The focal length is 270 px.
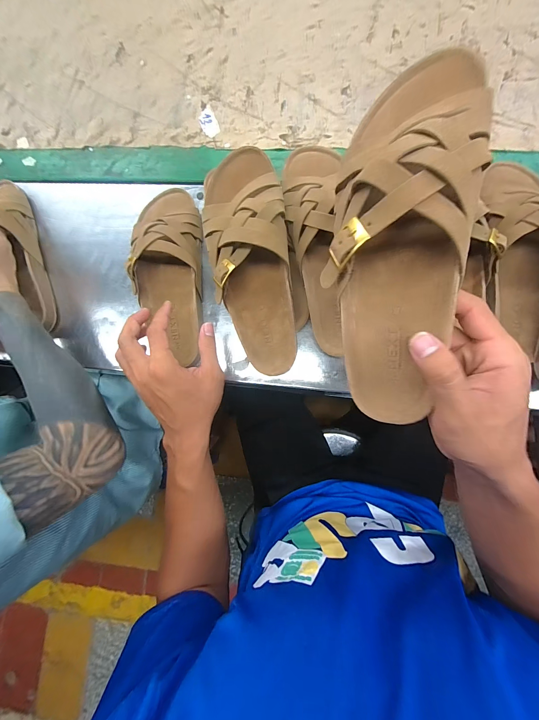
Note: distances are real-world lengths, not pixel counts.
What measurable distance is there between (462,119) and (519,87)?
1.347 feet

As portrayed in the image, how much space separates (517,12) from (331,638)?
821 mm

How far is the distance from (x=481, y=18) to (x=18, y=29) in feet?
2.563

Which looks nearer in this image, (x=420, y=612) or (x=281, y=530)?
(x=420, y=612)

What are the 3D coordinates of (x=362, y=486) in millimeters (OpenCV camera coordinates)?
(159, 215, 463)

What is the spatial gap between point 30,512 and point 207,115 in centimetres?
58.3

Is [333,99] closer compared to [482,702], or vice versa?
[482,702]

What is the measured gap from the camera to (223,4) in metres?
0.454

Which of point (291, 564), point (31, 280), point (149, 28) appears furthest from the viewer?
point (149, 28)

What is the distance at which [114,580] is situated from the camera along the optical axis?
1293mm

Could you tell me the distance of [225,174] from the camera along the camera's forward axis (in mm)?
325

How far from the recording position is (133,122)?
0.451m

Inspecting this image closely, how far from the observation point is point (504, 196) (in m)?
0.341

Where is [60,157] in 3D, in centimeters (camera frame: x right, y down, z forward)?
(-35.0, -33.9, 45.4)

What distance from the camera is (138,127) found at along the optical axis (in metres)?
0.448

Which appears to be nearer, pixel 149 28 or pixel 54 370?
pixel 54 370

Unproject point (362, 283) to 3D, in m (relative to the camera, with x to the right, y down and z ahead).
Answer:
(0.080, -0.065, 0.232)

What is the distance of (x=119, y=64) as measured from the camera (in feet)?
1.524

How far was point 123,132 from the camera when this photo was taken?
1.474 ft

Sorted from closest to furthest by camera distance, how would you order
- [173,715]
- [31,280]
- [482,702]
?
[482,702]
[173,715]
[31,280]

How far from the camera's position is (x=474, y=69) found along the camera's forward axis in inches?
7.25

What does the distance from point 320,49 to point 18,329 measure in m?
0.614

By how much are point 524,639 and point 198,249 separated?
0.505 meters
